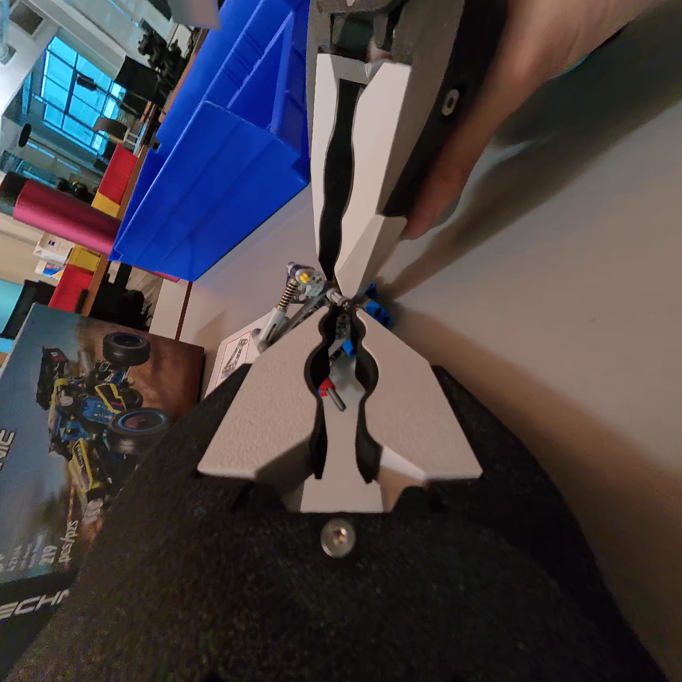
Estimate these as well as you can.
Find the depth of pixel <139, 323>.

187.5cm, roughly.

Pixel <493, 128> is how far from the camera?

Approximately 9.8cm.

Tell me the distance from the camera to pixel <583, 191>.

Somewhere near 11.9cm.

